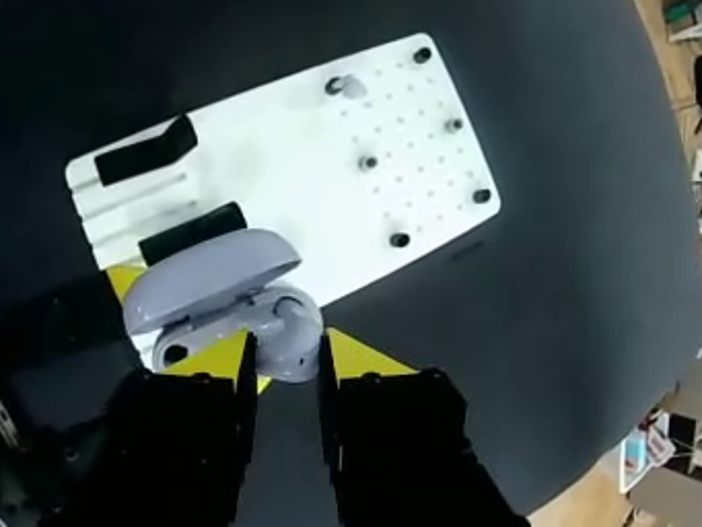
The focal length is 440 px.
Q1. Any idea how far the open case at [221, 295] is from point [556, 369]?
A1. Around 0.387 metres

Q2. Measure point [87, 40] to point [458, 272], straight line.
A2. Around 0.338 metres

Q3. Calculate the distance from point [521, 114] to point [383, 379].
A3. Around 0.337 metres

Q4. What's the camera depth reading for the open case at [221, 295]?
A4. Around 0.105 metres

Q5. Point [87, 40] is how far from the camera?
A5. Around 0.242 metres

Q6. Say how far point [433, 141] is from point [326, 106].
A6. Around 0.088 metres

